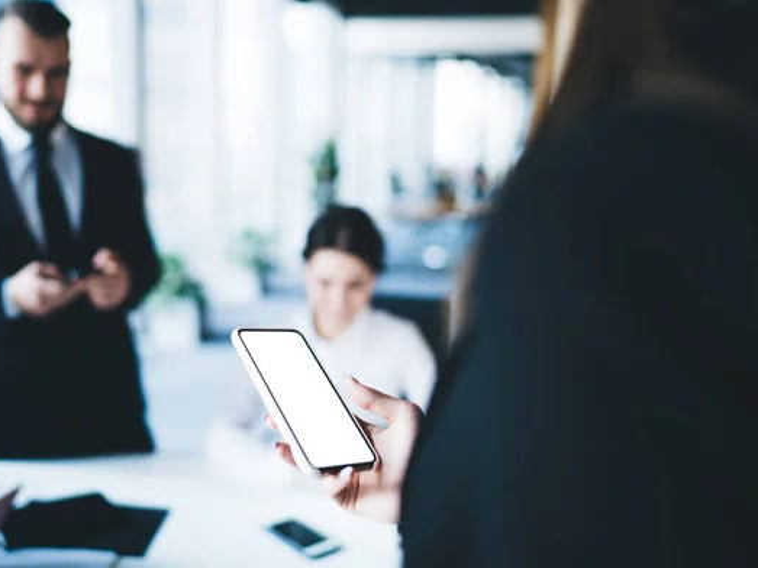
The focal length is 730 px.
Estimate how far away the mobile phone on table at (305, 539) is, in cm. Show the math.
Endpoints: (275, 522), (332, 555)
True size ≈ 11.7 cm
Apparent size = √((332 − 275)² + (555 − 522)²) = 66 px
Distance = focal length × true size ÷ apparent size = 730 × 11.7 ÷ 66 = 129.4 cm
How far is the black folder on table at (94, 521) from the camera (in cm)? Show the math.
Endpoints: (4, 519), (159, 528)
True size ≈ 28.0 cm
Apparent size = √((159 − 4)² + (528 − 519)²) = 155 px
Distance = focal length × true size ÷ apparent size = 730 × 28.0 ÷ 155 = 131.9 cm
